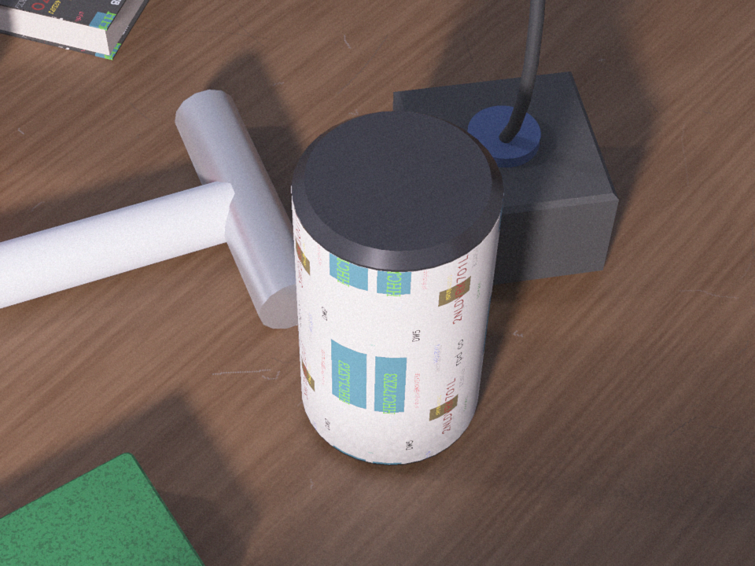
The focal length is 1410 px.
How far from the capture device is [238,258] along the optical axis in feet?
1.803

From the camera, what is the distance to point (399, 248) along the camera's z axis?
0.419 metres

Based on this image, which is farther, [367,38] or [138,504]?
[367,38]

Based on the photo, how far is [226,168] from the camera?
22.31 inches

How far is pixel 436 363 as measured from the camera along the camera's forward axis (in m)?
0.463

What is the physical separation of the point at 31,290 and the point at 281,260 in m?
0.097

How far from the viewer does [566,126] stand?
1.818 ft

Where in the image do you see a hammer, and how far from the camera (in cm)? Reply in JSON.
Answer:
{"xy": [176, 223], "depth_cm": 55.3}

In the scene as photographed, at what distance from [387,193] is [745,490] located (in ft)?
0.599

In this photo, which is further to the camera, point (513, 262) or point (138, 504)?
point (513, 262)

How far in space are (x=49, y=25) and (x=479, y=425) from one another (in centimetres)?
27.6

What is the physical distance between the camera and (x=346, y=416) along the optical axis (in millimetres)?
491

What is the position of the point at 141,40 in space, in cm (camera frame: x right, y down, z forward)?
(-10.8, -11.1, 64.9)

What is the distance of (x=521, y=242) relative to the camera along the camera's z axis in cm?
54.4

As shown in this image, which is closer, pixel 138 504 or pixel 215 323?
pixel 138 504

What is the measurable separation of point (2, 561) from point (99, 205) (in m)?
0.177

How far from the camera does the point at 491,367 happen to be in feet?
1.775

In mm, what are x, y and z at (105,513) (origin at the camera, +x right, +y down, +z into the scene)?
(-91, 77, 473)
